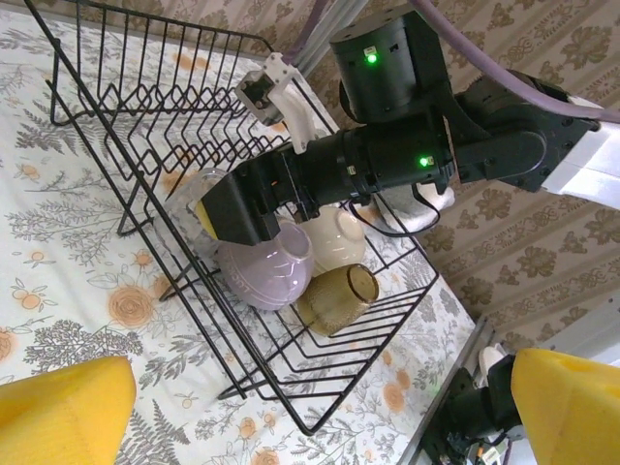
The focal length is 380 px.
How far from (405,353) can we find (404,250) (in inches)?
9.08

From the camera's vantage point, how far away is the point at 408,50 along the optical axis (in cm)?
23.7

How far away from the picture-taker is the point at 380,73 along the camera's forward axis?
24.1 cm

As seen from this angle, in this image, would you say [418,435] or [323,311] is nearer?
[323,311]

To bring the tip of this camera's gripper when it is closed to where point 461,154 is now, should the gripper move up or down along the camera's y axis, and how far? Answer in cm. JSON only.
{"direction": "up", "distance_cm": 8.7}

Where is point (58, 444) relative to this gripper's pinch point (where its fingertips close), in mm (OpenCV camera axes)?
(-49, 5, -24)

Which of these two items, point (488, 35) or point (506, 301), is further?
point (506, 301)

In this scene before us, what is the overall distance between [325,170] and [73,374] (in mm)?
236

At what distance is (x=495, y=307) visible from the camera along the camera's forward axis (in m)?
0.81

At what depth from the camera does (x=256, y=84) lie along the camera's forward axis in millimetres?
297

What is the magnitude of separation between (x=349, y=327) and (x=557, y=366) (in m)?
0.47

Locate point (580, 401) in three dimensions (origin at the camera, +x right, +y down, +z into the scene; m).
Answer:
(0.050, 0.032, 0.070)

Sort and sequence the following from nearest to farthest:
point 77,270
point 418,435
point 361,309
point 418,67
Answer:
point 418,67
point 77,270
point 361,309
point 418,435

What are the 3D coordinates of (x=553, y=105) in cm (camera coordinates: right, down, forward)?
(14.5, -7.7, 22.5)

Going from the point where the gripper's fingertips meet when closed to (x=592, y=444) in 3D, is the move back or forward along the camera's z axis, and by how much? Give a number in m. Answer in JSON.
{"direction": "back", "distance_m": 0.026}

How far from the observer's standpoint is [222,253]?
0.40 metres

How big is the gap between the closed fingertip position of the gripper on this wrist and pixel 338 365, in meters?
0.40

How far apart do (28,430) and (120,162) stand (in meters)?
0.43

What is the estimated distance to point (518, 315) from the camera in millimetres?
787

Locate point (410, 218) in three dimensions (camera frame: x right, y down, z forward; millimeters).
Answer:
(176, -27, 686)

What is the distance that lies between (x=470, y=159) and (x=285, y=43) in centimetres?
73.8

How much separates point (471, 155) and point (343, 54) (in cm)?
10.7

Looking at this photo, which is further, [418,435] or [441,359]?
[441,359]

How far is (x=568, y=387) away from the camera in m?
0.07

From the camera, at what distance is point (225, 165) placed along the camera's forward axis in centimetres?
54.7

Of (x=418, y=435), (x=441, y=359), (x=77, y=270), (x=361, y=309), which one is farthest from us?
(x=441, y=359)

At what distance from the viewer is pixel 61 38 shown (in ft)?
1.56
